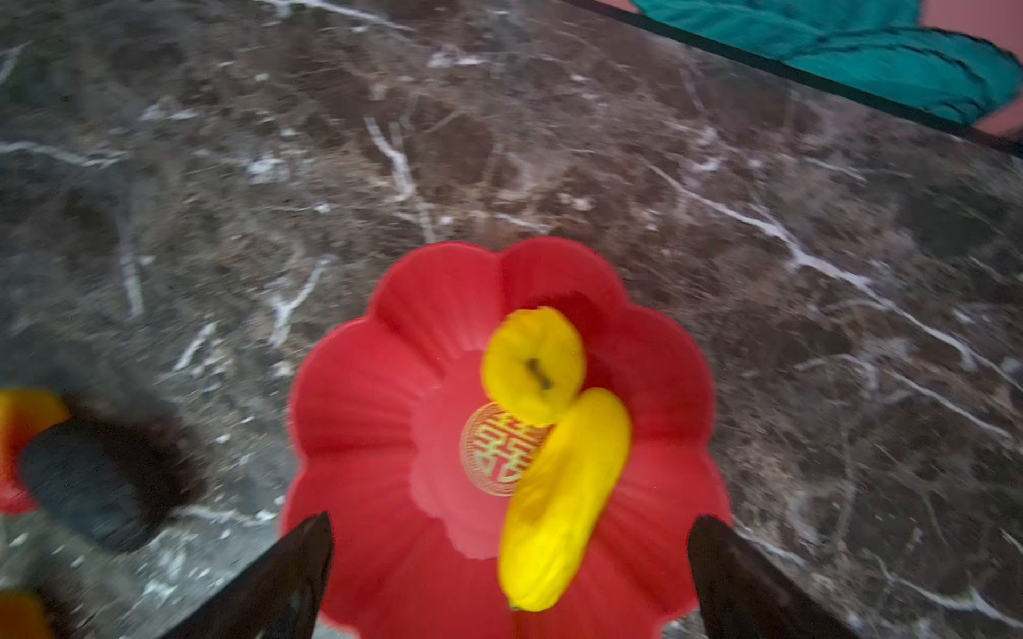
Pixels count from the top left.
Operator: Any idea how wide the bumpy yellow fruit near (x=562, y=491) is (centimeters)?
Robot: 4.6 centimetres.
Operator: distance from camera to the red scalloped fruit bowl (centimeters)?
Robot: 24.7 centimetres.
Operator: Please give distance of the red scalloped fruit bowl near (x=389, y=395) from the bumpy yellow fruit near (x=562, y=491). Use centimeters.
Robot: 13.0 centimetres.
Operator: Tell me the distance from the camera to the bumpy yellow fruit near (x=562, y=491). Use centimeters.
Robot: 19.1 centimetres.
